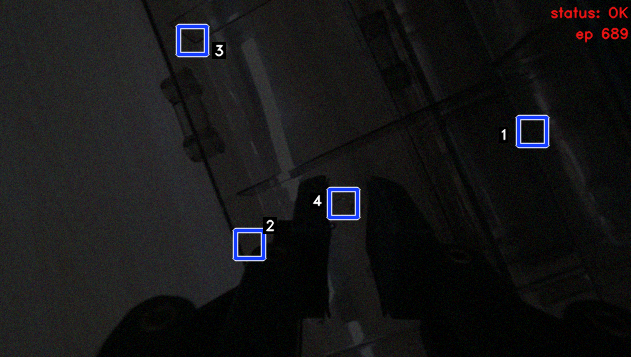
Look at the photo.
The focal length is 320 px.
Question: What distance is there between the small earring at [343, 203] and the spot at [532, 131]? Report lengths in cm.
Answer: 9.6 centimetres

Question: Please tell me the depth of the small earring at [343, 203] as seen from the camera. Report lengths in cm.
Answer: 15.8 centimetres

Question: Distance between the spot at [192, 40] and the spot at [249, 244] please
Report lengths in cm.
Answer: 11.1 centimetres

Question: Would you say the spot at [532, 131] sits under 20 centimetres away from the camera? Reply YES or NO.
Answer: YES

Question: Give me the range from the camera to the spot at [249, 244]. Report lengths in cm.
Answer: 16.2 centimetres

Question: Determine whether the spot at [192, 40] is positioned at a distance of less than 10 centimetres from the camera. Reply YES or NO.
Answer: NO

